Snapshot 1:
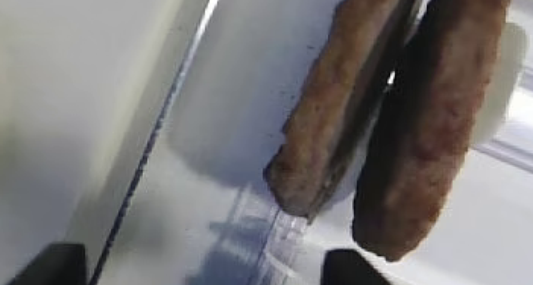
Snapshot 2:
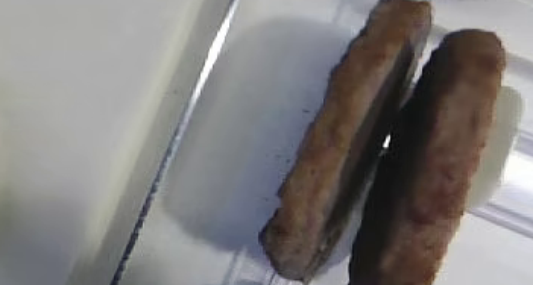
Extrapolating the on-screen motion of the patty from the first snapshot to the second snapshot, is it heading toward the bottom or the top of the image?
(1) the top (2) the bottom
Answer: 2
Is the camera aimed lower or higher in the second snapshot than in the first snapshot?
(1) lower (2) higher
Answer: 2
